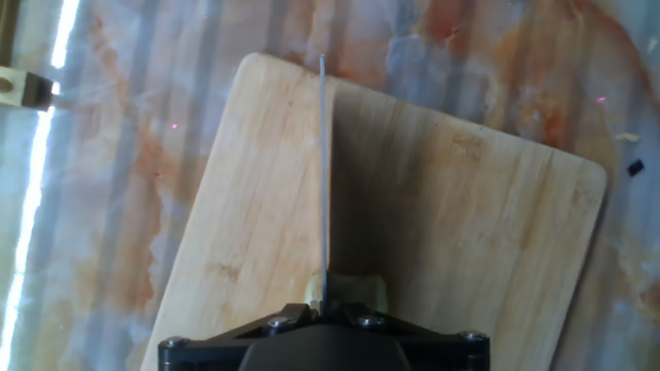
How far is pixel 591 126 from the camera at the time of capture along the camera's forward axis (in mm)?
305

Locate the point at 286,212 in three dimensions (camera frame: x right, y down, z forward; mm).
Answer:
(-28, 19, 280)

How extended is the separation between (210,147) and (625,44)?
27.8cm

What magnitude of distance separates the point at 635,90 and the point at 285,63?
0.23 metres

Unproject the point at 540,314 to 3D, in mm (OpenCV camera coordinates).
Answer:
(126, 81, 285)

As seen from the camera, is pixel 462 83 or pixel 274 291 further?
pixel 462 83

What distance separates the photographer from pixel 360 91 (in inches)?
11.13

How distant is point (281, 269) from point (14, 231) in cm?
17.0

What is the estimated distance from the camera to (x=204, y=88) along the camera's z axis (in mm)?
296

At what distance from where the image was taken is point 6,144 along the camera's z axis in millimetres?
292

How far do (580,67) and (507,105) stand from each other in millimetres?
54

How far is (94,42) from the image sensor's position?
294 mm

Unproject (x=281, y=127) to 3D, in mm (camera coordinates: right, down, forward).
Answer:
(-32, -33, 280)

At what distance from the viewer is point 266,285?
0.28 metres

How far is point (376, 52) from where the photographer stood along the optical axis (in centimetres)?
30.0

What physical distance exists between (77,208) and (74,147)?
1.51 inches

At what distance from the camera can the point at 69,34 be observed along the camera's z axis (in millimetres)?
294

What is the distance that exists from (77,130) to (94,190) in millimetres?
39

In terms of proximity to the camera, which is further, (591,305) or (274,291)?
(591,305)

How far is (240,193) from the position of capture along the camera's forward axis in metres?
0.28
